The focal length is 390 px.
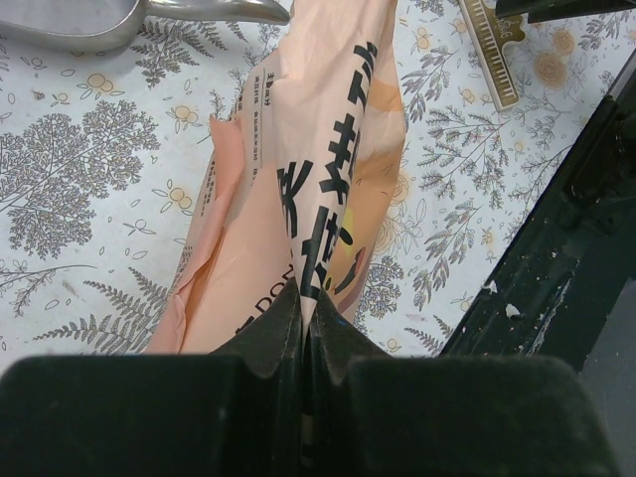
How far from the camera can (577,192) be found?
36.5cm

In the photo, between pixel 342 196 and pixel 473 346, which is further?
pixel 473 346

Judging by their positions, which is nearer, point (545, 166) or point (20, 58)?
point (20, 58)

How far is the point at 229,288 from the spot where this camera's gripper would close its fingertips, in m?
0.031

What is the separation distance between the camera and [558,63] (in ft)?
1.274

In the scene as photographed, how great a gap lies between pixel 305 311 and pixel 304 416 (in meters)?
0.027

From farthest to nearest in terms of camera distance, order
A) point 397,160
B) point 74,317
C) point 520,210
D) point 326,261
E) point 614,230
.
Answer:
1. point 614,230
2. point 520,210
3. point 74,317
4. point 397,160
5. point 326,261

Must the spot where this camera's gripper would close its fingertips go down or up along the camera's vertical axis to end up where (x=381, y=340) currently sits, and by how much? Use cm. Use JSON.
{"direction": "down", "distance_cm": 5.7}

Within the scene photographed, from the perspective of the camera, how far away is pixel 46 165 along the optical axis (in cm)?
25.2

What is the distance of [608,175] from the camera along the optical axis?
375 mm

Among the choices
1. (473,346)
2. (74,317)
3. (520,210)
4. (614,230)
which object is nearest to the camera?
(74,317)

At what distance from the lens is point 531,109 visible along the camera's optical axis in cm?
37.0

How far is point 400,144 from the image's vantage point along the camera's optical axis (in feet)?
0.624

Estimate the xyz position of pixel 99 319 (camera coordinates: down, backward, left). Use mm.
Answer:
(50, -249, 135)

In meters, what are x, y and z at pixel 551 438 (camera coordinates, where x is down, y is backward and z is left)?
(0.015, -0.030, -0.019)

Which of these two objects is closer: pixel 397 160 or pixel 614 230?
pixel 397 160

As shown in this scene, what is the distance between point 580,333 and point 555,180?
0.144 metres

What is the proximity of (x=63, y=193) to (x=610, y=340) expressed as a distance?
0.471 meters

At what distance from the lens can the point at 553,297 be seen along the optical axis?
1.146ft

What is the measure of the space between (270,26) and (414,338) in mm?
272

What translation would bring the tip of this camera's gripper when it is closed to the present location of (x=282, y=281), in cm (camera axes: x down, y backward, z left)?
(-0.3, -0.3, 0.9)

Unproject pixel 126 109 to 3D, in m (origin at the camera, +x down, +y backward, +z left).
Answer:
(-0.092, -0.270, 0.128)

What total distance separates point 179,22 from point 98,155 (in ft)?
0.387

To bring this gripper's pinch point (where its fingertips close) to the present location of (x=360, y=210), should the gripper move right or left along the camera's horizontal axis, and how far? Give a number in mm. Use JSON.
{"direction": "right", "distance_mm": 25}

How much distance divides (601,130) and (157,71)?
0.420m

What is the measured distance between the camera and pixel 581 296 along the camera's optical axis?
0.357 metres

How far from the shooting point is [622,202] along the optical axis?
0.377m
